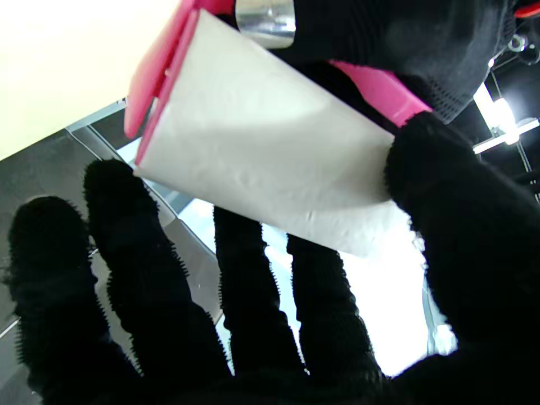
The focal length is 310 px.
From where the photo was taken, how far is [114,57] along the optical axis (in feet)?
1.198

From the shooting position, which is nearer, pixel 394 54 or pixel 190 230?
pixel 394 54

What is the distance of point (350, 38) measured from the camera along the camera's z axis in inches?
3.35

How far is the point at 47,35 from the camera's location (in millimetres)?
255

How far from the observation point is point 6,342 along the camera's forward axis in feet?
1.189

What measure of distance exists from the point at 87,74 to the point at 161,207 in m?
0.242

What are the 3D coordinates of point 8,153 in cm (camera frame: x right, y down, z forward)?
(-30.4, -5.7, 37.2)

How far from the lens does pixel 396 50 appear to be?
89 millimetres

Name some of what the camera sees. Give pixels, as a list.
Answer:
- worn refill (268, 152)

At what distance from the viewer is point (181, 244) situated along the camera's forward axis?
52.8 cm

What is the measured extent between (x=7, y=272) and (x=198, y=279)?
0.244m

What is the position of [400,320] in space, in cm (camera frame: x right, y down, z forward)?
(34.9, 31.6, 79.7)

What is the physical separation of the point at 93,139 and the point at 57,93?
19.9 cm

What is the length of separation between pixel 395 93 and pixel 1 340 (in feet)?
1.561

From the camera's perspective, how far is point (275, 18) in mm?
83

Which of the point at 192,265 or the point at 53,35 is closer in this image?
the point at 53,35

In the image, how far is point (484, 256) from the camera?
0.177 feet

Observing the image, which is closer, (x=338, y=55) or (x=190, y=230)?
(x=338, y=55)
